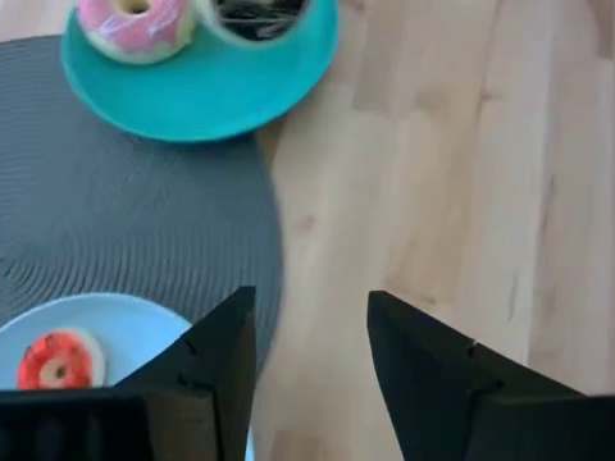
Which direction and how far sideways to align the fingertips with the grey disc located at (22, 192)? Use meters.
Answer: 0.194 m left
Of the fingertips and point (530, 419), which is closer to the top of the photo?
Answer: the fingertips
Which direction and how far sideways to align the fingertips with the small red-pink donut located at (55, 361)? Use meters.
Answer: 0.139 m left
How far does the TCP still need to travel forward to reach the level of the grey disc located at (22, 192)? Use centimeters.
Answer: 18.8 cm
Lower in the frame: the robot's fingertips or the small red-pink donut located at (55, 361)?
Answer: the small red-pink donut located at (55, 361)
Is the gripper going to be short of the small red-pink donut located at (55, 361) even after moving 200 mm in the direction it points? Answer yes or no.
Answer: no
